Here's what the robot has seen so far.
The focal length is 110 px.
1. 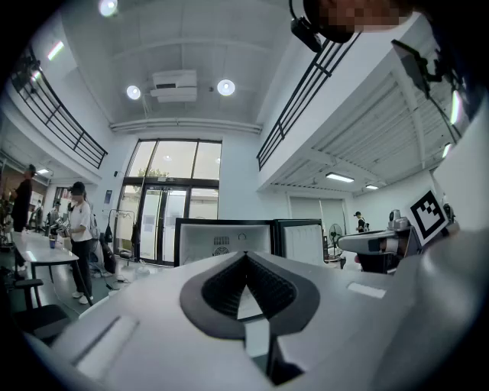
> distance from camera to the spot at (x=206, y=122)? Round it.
approx. 3.4 metres
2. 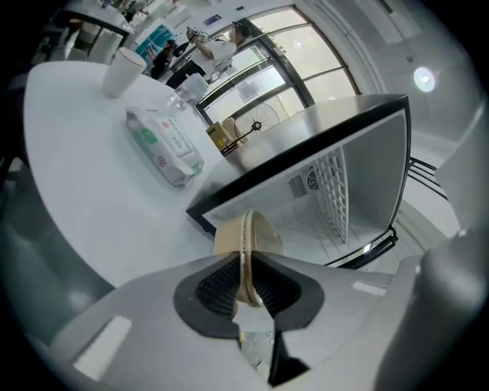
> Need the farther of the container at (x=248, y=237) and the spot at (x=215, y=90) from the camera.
the spot at (x=215, y=90)
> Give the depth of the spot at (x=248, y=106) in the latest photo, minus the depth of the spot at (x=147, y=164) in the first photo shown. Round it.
-0.8 metres
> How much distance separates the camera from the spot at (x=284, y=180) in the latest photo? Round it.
approx. 0.4 metres
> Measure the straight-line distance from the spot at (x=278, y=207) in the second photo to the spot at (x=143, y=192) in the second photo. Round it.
approx. 0.4 metres
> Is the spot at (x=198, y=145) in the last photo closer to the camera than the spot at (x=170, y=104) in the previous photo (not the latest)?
yes
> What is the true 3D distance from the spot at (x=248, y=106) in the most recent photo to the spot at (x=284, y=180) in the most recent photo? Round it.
approx. 3.0 metres
